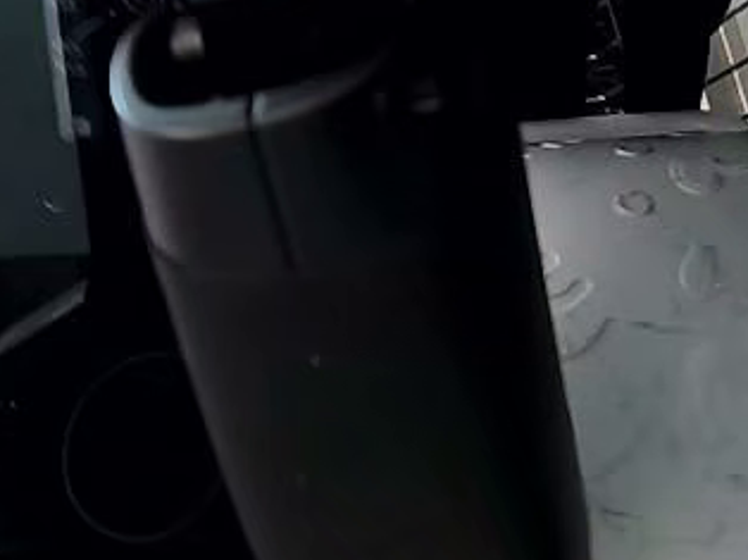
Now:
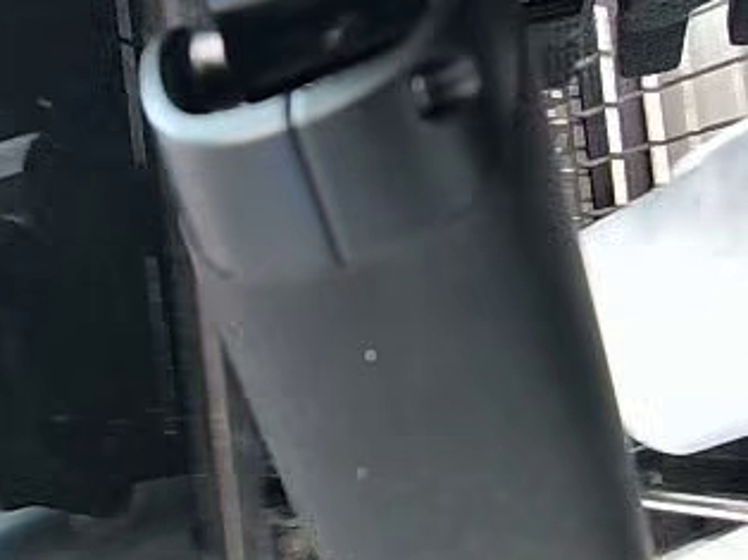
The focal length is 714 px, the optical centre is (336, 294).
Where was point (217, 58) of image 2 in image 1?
on the gripper
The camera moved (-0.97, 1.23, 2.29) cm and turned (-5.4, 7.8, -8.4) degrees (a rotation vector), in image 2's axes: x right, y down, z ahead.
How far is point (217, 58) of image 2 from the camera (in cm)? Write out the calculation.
In image 1: it moves with the camera, so can't triangulate
Estimated depth: about 5.2 cm
